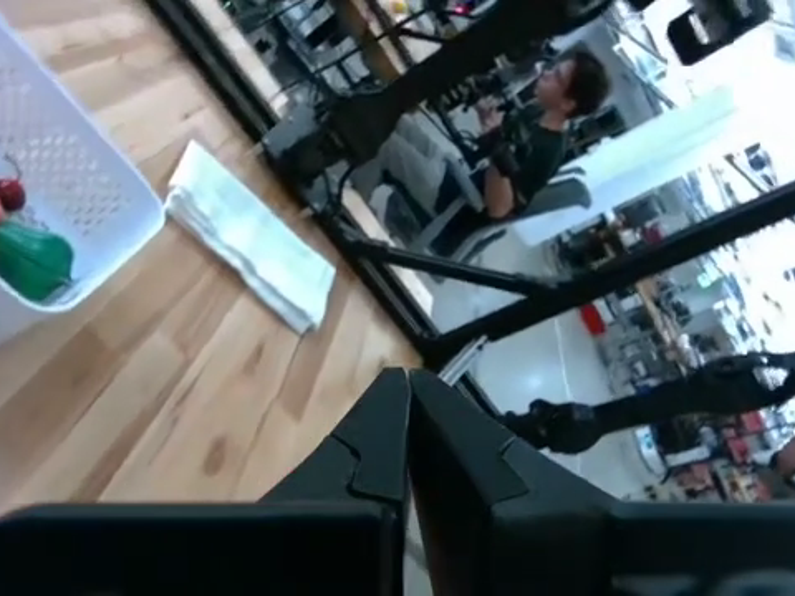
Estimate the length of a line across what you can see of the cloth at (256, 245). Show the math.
Actual span: about 23.3 cm
Edges: (176, 171), (325, 309)
Span in the image = sqrt((325 - 176)^2 + (309 - 171)^2) = 203 px
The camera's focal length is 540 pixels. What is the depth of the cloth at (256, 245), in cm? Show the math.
Depth = focal length * actual span / span in the image = 540 * 23.3 / 203 = 62.0 cm
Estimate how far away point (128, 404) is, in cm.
40.7
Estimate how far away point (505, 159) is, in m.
1.919
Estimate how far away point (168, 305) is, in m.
0.480
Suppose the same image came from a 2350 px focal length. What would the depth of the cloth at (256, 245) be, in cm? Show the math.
Depth = focal length * actual span / span in the image = 2350 * 23.3 / 203 = 269.7 cm
